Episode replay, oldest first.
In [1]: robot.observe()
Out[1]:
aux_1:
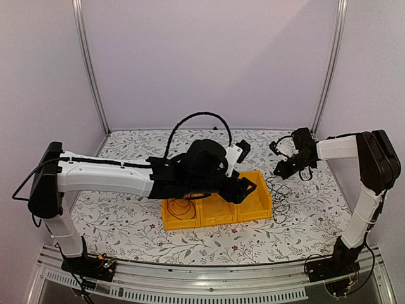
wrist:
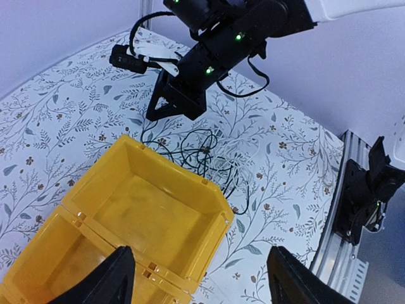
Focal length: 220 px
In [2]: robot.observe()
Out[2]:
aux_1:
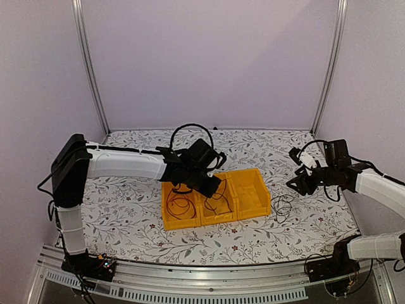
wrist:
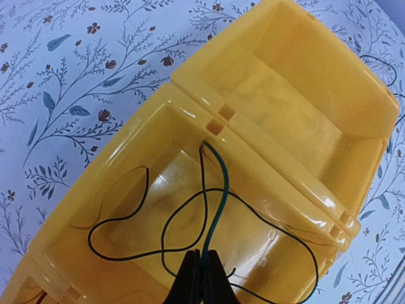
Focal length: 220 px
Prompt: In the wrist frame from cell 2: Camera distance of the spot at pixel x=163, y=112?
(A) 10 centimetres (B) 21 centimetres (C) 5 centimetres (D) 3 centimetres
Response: A

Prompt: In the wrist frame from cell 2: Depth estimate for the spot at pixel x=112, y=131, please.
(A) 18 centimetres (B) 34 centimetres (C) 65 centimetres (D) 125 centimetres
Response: A

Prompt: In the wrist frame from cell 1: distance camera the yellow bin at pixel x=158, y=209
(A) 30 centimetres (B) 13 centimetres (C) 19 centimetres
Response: A

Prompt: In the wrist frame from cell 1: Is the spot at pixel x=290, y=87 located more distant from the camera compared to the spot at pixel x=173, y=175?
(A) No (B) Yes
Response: B

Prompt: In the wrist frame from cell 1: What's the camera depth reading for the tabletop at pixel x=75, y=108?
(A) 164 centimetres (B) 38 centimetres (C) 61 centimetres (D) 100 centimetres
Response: B

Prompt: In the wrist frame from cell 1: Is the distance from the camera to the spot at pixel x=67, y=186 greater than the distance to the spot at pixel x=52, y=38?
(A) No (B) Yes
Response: A

